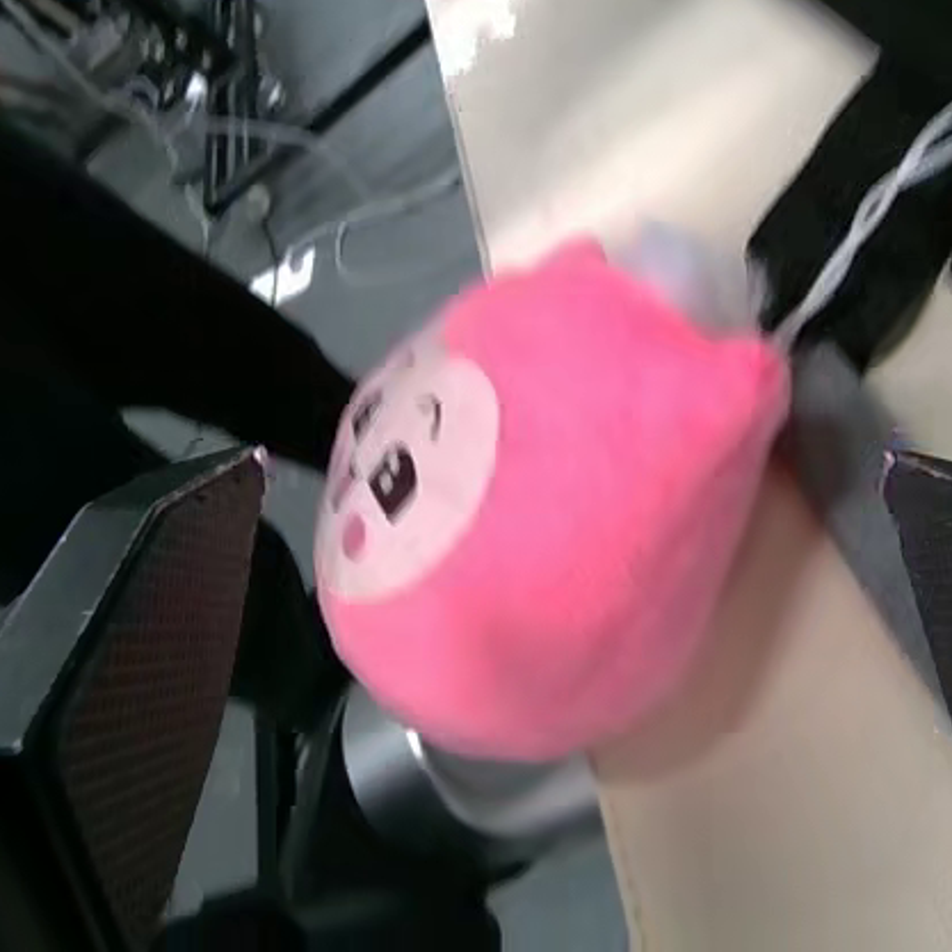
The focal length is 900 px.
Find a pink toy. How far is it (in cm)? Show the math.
Pixel: (549, 462)
Edges: (439, 746), (622, 273)
Apparent span = √((622 - 439)² + (746 - 273)²) = 507 px
Real span ≈ 8.3 cm
Distance from the camera = focal length · real span / apparent span = 900 · 8.3 / 507 = 14.7 cm
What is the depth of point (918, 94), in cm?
14.9
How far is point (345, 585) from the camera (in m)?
0.150
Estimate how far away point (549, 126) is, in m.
0.253
